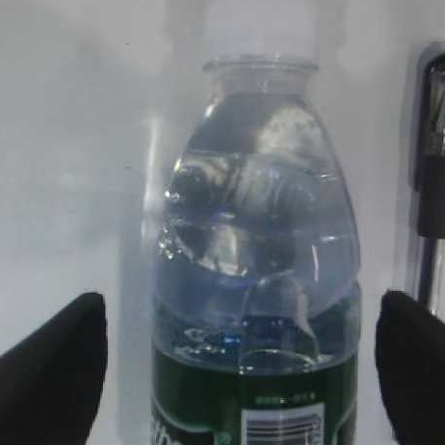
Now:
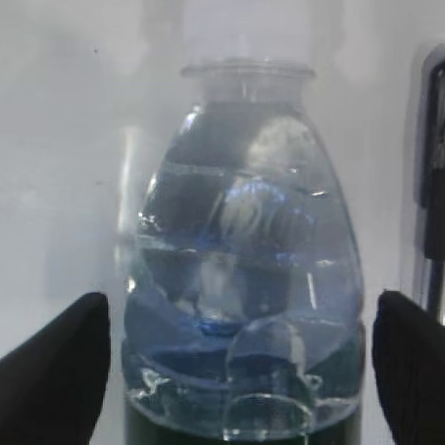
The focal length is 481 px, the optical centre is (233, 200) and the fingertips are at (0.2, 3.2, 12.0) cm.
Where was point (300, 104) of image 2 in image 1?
[305, 95]
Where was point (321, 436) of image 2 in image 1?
[323, 373]
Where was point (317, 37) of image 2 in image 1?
[320, 36]
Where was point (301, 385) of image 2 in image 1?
[305, 331]
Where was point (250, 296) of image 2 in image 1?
[262, 258]
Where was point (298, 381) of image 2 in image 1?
[302, 328]
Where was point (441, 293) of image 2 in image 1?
[433, 268]
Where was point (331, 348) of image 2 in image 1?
[331, 301]
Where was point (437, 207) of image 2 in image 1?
[429, 189]
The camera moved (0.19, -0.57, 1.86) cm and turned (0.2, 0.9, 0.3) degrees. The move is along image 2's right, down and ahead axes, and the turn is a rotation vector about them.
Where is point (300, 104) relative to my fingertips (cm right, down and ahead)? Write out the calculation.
In image 1: (305, 95)
Lens distortion: small
Corrected for the turn = (305, 95) rotated by (-0.2, -0.9, -0.3) degrees = (297, 97)
Parallax in y = 97 − 104 = -7 px, too small to triangulate
Estimated depth ≈ 14.9 cm
Right of the camera = (x − centre x) × depth / focal length = (300 − 233) × 14.9 / 481 = 2.1 cm
Down from the camera = (y − centre y) × depth / focal length = (104 − 200) × 14.9 / 481 = -3.0 cm
Offset = (right, down, depth) − fingertips = (2.1, -3.0, 14.9) − (0.2, 3.2, 12.0) = (1.9, -6.2, 2.9) cm
Between the fingers? no
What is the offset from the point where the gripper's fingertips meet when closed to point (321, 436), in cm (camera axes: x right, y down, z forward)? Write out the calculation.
In image 1: (323, 373)
Lens distortion: small
Corrected for the turn = (323, 373) rotated by (-0.2, -0.9, -0.3) degrees = (316, 374)
Parallax in y = 374 − 436 = -62 px
Pixels from centre = 374 − 200 = 174 px
Depth = (focal length × move down − pixels from centre × move ahead) / parallax = (481 × (-0.57) − 174 × 1.86) / (-62) = (-274.17 − 323.64) / (-62) = -597.81 / (-62) = 9.6 cm
Right of the camera = (x − centre x) × depth / focal length = (321 − 233) × 9.6 / 481 = 1.8 cm
Down from the camera = (y − centre y) × depth / focal length = (436 − 200) × 9.6 / 481 = 4.7 cm
Offset = (right, down, depth) − fingertips = (1.8, 4.7, 9.6) − (0.2, 3.2, 12.0) = (1.6, 1.5, -2.4) cm
Between the fingers? maybe
